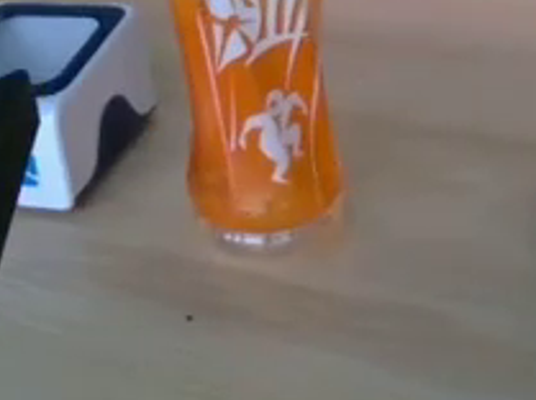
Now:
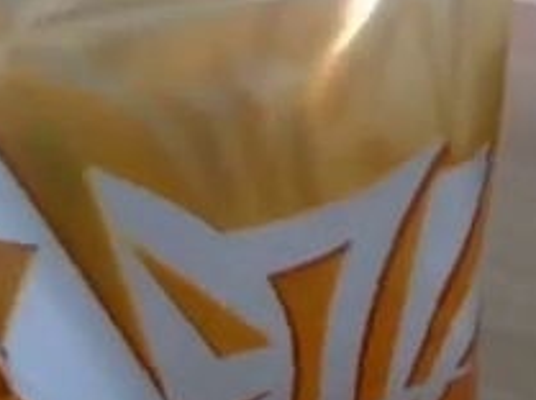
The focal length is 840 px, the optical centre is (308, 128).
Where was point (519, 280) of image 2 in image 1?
[408, 107]
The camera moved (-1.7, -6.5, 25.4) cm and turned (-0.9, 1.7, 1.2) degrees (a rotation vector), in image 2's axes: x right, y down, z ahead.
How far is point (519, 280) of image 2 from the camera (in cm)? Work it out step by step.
Same point in image 1: (408, 107)
Lens distortion: small
Corrected for the turn = (408, 107) rotated by (0.9, -1.7, -1.2) degrees = (382, 92)
Disparity in y = 92 - 280 = -188 px
Pixels from centre = 92 - 128 = -36 px
Depth = (focal length * move down - pixels from centre * move ahead) / disparity = (840 * (-6.5) - (-36) * 25.4) / (-188) = (-5460 - (-914.4)) / (-188) = -4545.6 / (-188) = 24.2 cm
